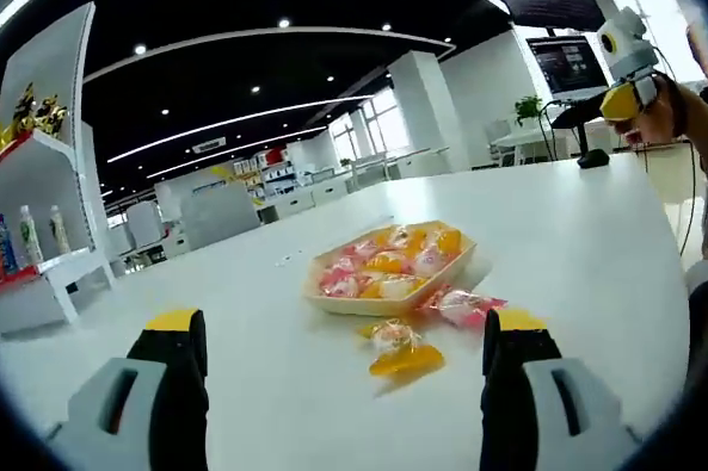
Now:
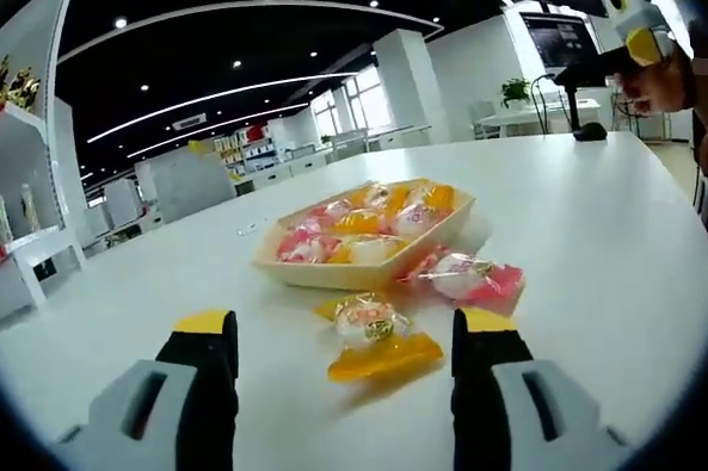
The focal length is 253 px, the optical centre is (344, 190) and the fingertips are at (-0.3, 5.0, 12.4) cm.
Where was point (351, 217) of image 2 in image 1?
[378, 259]
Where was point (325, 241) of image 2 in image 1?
[358, 277]
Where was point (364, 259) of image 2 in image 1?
[391, 295]
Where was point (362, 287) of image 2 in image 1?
[390, 314]
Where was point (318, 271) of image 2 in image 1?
[356, 303]
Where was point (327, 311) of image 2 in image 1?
[366, 332]
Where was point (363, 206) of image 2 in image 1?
[388, 248]
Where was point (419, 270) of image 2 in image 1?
[430, 302]
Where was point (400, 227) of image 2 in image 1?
[418, 267]
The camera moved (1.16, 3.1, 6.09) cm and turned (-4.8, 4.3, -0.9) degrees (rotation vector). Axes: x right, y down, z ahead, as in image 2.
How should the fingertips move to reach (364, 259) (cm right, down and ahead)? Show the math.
Same point in image 1: (391, 295)
Lens distortion: too large to triangulate
Depth by eye ~ 16.9 cm
Right of the camera = (x - centre x) * depth / focal length = (364 - 344) * 16.9 / 253 = 1.3 cm
Down from the camera = (y - centre y) * depth / focal length = (259 - 190) * 16.9 / 253 = 4.6 cm
From the fingertips = (right, down, depth) - fingertips = (1.3, 4.6, 16.9) - (-0.3, 5.0, 12.4) = (1.6, -0.4, 4.5) cm
Between the fingers? no
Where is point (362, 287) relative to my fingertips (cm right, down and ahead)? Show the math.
Same point in image 1: (390, 314)
Lens distortion: small
Corrected for the turn = (390, 314) rotated by (4.8, -4.3, 0.9) degrees = (368, 288)
Shift in x = 368 - 362 = 6 px, too small to triangulate
Depth by eye ~ 15.9 cm
Right of the camera ~ 1.2 cm
Down from the camera ~ 6.4 cm
From the fingertips = (right, down, depth) - fingertips = (1.2, 6.4, 15.9) - (-0.3, 5.0, 12.4) = (1.5, 1.4, 3.5) cm
Between the fingers? no
